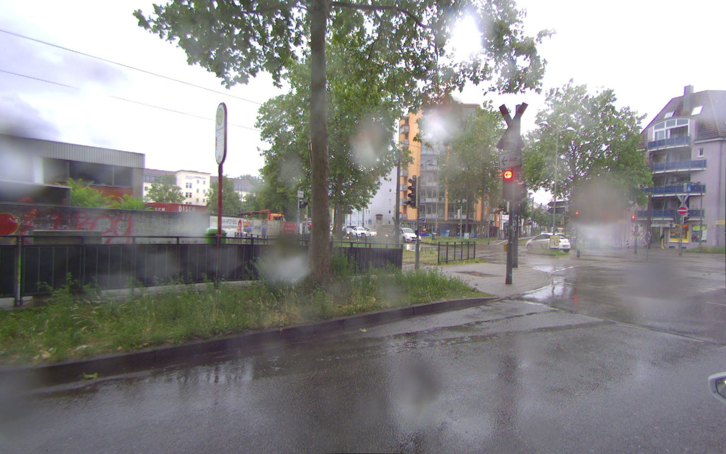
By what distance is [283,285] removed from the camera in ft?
20.5

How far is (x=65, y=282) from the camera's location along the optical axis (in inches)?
224

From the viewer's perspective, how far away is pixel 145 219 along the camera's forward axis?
16425mm

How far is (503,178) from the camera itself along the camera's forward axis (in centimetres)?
1067

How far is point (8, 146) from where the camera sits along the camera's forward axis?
16976 millimetres

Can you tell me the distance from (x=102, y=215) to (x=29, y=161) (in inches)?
255

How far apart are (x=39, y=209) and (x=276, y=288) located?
40.4 feet

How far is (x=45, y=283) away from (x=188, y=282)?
2.06 m

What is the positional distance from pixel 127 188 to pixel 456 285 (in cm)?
1945

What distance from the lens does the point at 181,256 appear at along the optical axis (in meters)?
6.91

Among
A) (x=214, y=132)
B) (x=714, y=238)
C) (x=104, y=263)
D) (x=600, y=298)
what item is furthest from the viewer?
(x=714, y=238)

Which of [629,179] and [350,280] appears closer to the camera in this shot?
[350,280]

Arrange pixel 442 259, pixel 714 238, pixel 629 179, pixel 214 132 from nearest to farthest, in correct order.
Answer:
pixel 214 132, pixel 442 259, pixel 629 179, pixel 714 238

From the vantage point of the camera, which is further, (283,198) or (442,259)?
(283,198)

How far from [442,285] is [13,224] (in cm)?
1444

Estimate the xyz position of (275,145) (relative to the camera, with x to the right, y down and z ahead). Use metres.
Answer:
(-6.41, -5.74, 26.28)

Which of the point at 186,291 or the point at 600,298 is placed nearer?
the point at 186,291

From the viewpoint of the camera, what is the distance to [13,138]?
1710 centimetres

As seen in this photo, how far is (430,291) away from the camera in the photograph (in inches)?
293

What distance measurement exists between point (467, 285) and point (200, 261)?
232 inches

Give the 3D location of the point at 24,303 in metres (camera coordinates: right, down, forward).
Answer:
(-4.86, 1.01, 5.29)

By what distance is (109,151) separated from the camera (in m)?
19.8

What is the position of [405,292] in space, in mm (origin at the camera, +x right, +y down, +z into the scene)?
(808, 1235, 7615)
